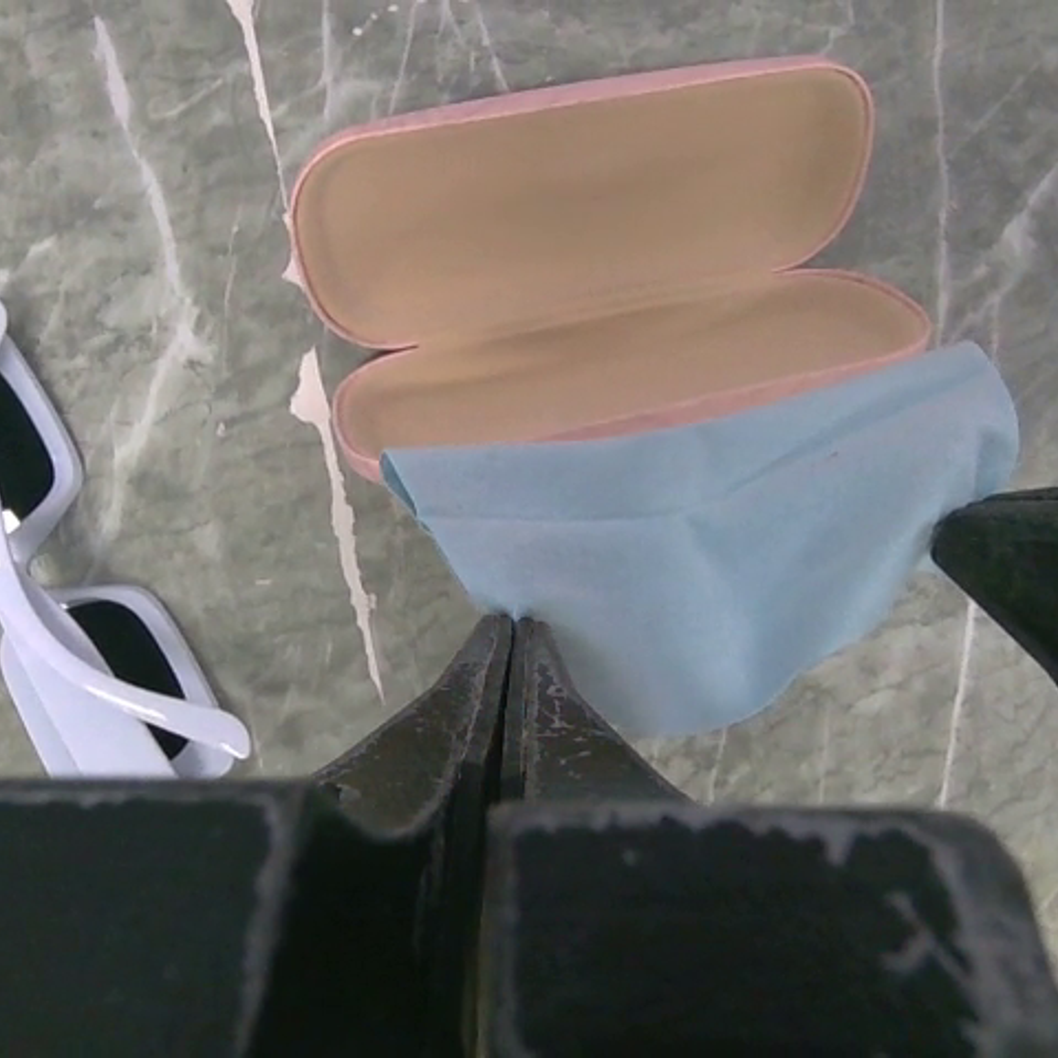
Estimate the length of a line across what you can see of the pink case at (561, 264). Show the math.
Real size ≈ 15.8 cm
Edge pixels: (316, 308), (850, 214)
Size in pixels = √((850 − 316)² + (308 − 214)²) = 542 px
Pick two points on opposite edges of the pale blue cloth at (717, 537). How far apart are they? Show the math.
Real size ≈ 5.6 cm
Edge pixels: (696, 425), (751, 715)
Size in pixels = √((751 − 696)² + (715 − 425)²) = 295 px
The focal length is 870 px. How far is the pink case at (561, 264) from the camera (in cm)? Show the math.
Depth = focal length × real size ÷ size in pixels = 870 × 15.8 ÷ 542 = 25.4 cm
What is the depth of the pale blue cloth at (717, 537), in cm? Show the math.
Depth = focal length × real size ÷ size in pixels = 870 × 5.6 ÷ 295 = 16.5 cm
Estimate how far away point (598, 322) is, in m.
0.259
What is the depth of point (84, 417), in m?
0.238
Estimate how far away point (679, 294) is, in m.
0.263
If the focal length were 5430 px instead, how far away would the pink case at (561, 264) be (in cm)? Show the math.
Depth = focal length × real size ÷ size in pixels = 5430 × 15.8 ÷ 542 = 158.3 cm
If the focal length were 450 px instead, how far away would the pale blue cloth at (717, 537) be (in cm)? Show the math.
Depth = focal length × real size ÷ size in pixels = 450 × 5.6 ÷ 295 = 8.5 cm
